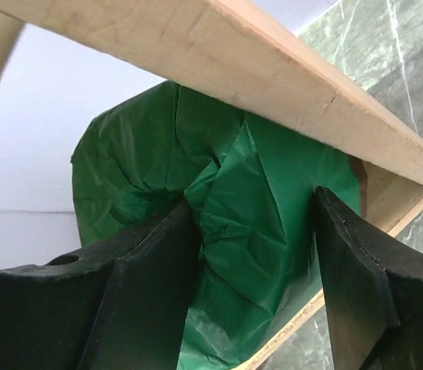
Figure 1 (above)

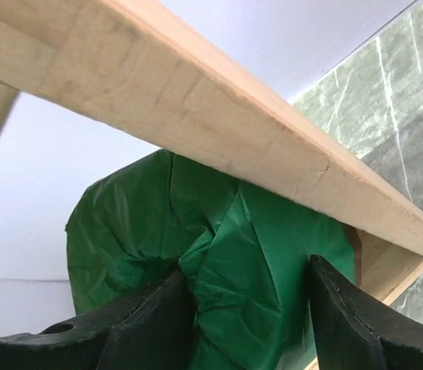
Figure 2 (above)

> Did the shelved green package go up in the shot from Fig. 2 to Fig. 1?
Yes.
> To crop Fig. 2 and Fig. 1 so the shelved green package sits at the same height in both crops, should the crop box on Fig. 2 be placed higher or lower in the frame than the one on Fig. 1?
Lower.
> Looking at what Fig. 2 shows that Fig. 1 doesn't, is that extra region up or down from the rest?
Up.
